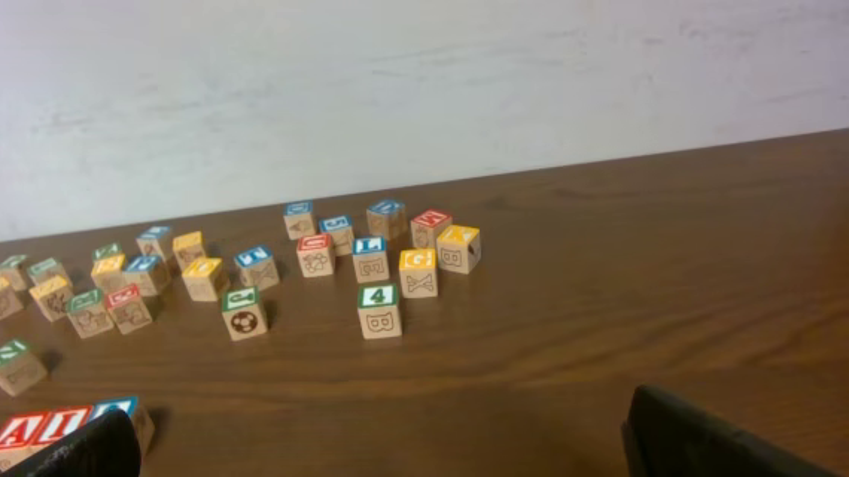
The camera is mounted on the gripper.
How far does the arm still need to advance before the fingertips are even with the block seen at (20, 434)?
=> 0.159 m
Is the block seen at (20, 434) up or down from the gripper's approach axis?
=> down
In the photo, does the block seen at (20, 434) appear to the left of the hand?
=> yes
